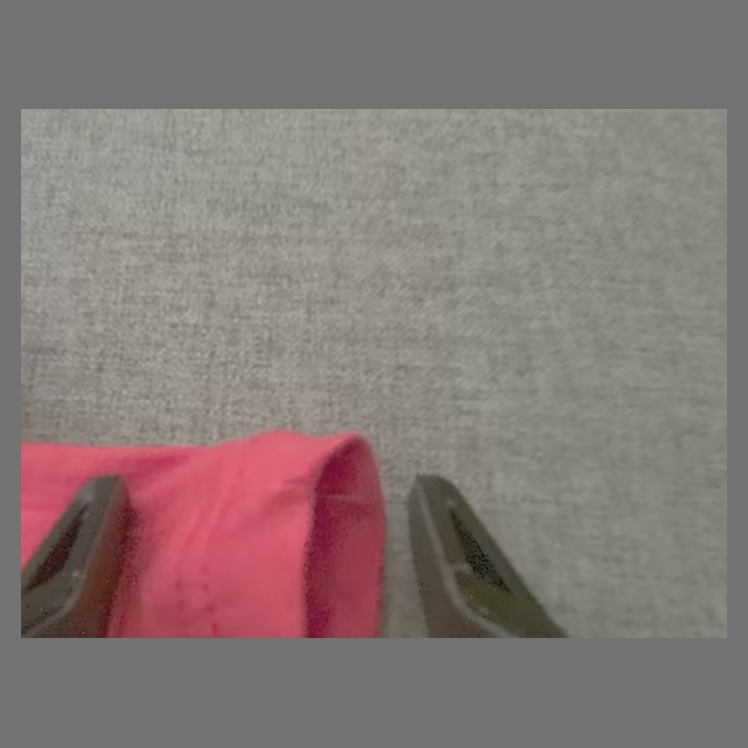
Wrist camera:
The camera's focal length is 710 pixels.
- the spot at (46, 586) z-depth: 8 cm
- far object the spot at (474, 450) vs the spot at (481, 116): the spot at (481, 116)
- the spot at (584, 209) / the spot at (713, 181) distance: 3 cm
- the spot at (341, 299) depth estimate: 13 cm
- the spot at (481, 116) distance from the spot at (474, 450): 8 cm
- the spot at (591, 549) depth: 12 cm
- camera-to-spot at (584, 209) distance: 15 cm
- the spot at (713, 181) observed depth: 16 cm
